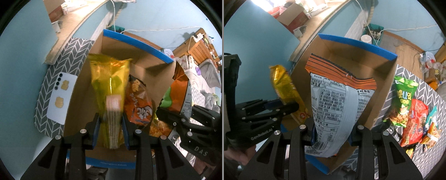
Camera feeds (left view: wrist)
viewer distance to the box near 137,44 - 7.4in.
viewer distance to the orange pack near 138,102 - 7.7in.
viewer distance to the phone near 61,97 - 9.0in.
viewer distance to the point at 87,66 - 6.9in.
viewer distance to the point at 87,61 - 6.3in.
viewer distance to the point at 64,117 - 8.8in.
